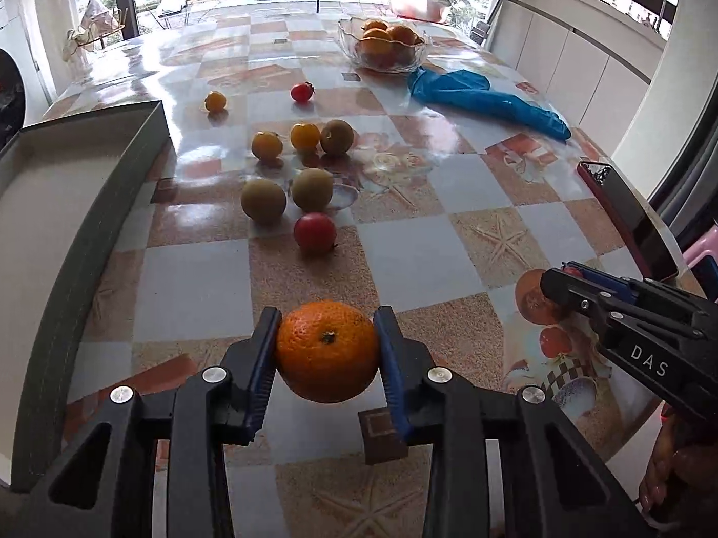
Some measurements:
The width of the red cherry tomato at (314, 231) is 2.3 centimeters.
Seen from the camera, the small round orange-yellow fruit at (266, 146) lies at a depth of 21.8 centimeters.
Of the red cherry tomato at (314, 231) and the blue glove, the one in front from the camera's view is the red cherry tomato.
